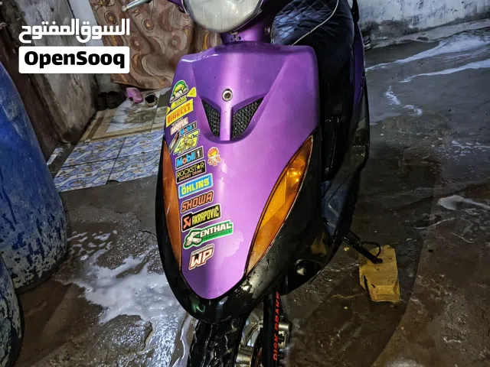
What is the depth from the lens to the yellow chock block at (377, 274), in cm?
146.4
